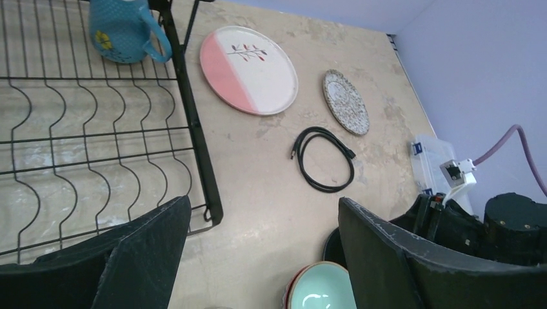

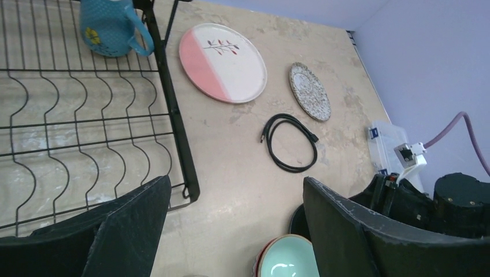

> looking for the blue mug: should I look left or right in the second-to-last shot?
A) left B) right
A) left
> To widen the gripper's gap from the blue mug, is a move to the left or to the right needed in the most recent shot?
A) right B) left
A) right
